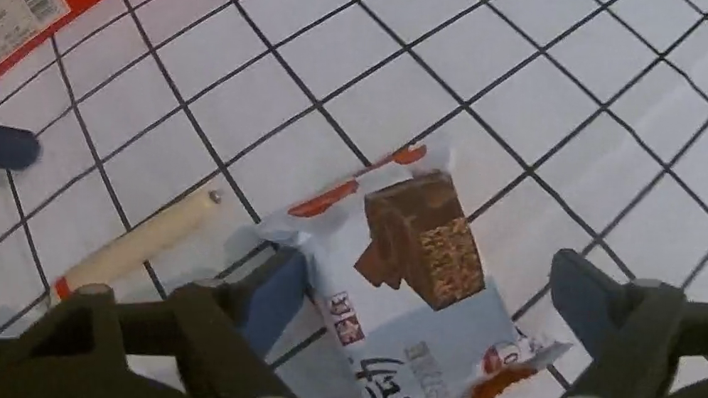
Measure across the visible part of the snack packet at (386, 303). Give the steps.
Actual size ≈ 5.0 cm
Endpoints: (333, 335), (477, 251)
Size in the image = √((477 - 333)² + (335 - 251)²) = 167 px
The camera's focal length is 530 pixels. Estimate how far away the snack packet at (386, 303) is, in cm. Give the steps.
Distance = focal length · actual size / size in the image = 530 · 5.0 / 167 = 15.9 cm
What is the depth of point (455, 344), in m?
0.143
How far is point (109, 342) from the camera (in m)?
0.065
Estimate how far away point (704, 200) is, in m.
0.198
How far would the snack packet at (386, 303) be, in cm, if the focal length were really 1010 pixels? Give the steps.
Distance = focal length · actual size / size in the image = 1010 · 5.0 / 167 = 30.2 cm
